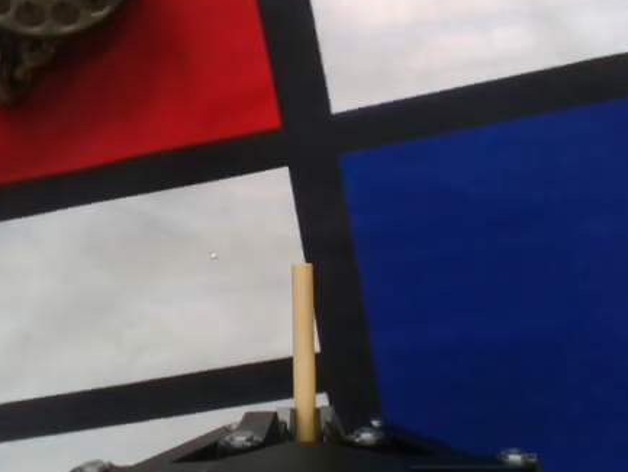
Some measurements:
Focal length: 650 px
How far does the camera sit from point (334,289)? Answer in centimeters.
Looks like 33.6 cm.

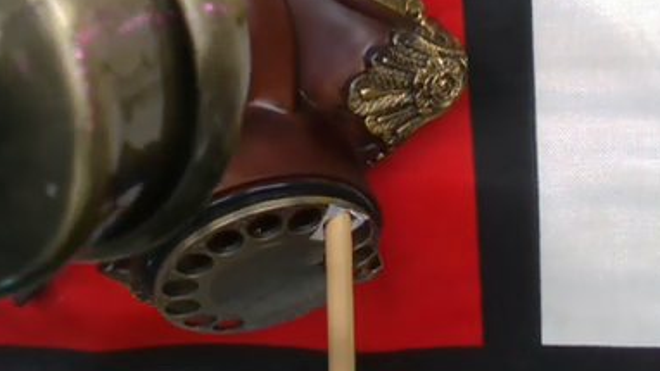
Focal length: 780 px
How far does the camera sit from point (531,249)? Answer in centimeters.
Looks like 34.4 cm.

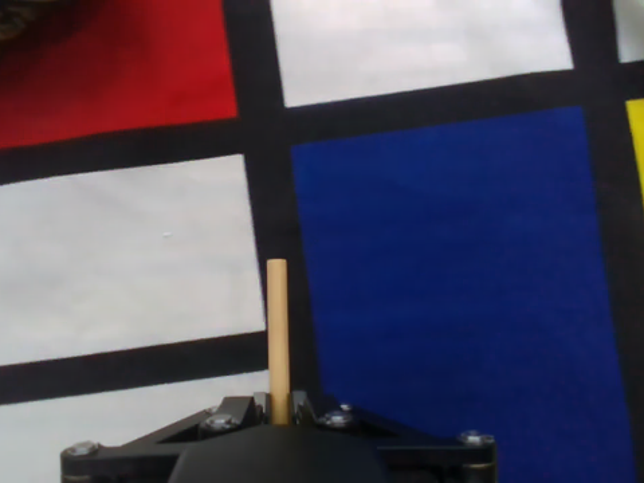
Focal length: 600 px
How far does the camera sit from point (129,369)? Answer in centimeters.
Looks like 32.4 cm.

